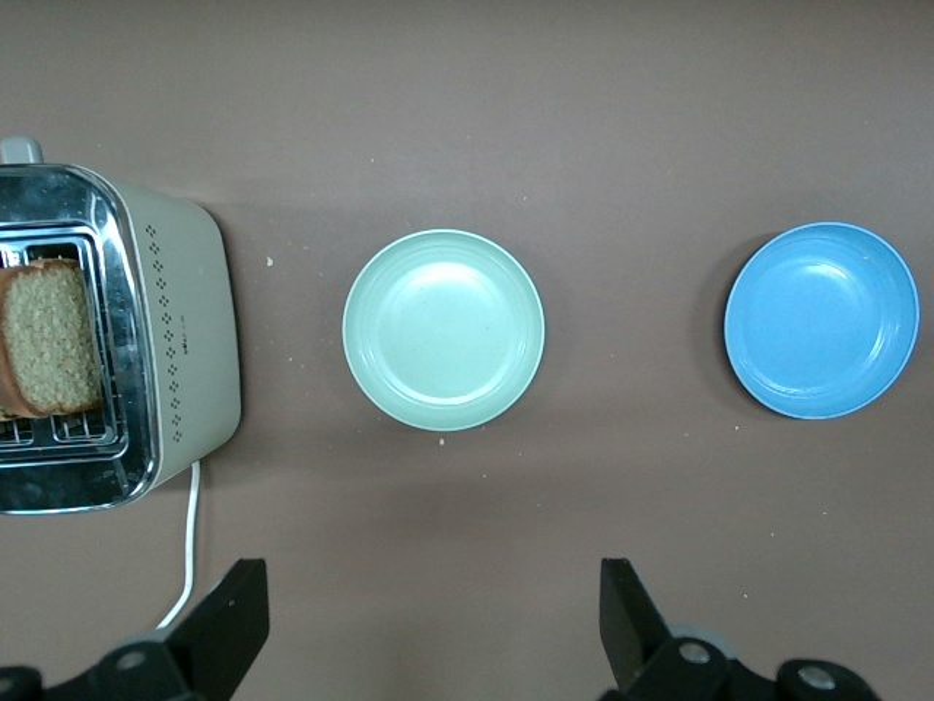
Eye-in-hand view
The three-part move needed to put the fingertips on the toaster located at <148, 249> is 22.8 cm to the left, 11.9 cm up and 25.9 cm forward.
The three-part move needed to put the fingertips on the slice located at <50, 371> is 27.4 cm to the left, 3.3 cm up and 21.6 cm forward.
